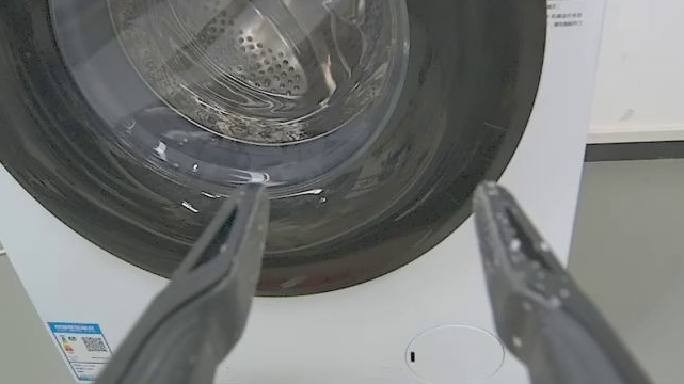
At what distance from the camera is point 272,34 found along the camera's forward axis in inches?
18.55

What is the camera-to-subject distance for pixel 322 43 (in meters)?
0.465

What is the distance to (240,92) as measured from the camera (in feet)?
1.654

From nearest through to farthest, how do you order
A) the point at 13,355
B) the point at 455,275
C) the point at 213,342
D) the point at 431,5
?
1. the point at 213,342
2. the point at 431,5
3. the point at 455,275
4. the point at 13,355

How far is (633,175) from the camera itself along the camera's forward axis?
3.508 ft

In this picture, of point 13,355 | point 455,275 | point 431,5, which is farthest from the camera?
point 13,355

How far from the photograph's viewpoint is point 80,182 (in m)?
0.501

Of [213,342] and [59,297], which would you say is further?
[59,297]

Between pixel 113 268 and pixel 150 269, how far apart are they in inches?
3.27

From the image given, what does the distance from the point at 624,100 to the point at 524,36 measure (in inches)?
31.63

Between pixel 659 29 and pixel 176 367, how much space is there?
112.0 cm

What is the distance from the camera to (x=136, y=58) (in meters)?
0.487

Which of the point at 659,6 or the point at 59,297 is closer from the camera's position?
the point at 59,297

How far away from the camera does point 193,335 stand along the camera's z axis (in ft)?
0.278

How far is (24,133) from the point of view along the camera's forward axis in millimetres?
478

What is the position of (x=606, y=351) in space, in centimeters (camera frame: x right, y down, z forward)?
(3.7, 2.2, 7.3)

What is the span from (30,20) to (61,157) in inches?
4.82

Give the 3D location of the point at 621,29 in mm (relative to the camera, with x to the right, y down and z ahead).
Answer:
(525, -307, 955)

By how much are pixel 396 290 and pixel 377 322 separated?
0.185 ft

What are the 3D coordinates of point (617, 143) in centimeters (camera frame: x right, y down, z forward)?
(59.0, -10.5, 110.2)

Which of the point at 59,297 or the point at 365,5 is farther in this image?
the point at 59,297

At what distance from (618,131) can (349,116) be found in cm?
82.6

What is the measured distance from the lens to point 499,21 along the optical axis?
36.7cm
